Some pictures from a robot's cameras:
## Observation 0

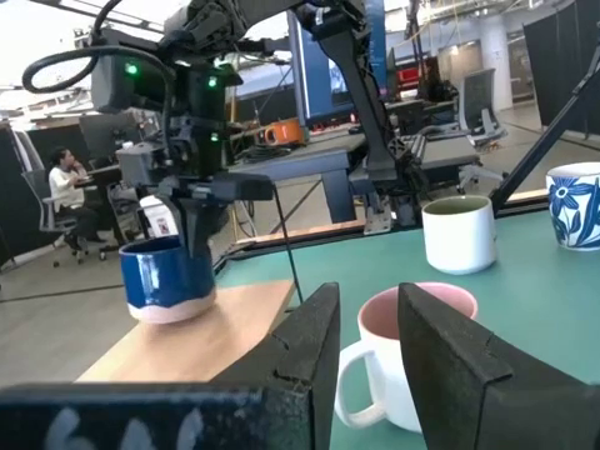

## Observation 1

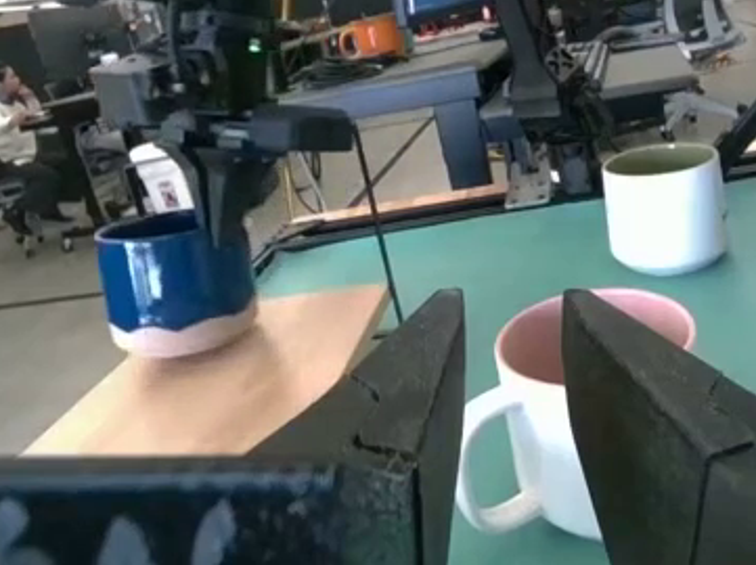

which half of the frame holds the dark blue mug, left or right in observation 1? Left.
